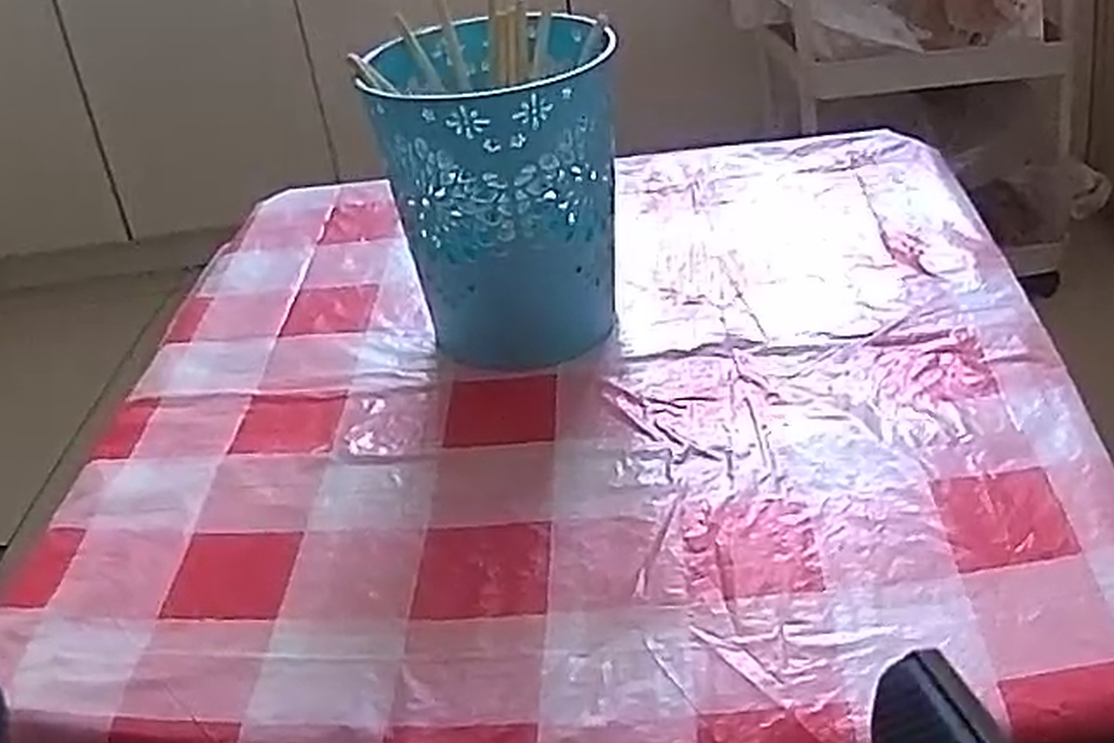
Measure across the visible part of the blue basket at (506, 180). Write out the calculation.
True span ≈ 10.9 cm
Edges: (394, 191), (614, 191)
Span in pixels = 614 − 394 = 220 px
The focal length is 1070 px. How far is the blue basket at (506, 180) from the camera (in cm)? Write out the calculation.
Depth = focal length × true span / span in pixels = 1070 × 10.9 / 220 = 53.0 cm
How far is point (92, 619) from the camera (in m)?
0.444
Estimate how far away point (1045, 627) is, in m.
0.343
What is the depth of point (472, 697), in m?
0.380
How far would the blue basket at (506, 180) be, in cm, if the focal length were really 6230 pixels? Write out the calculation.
Depth = focal length × true span / span in pixels = 6230 × 10.9 / 220 = 308.7 cm
